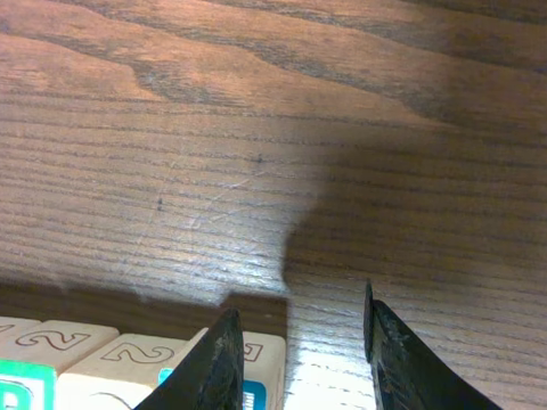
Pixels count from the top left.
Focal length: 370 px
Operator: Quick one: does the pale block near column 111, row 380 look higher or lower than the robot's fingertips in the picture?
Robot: Lower
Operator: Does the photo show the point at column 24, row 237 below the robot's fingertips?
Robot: Nope
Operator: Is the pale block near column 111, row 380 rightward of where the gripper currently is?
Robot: Nope
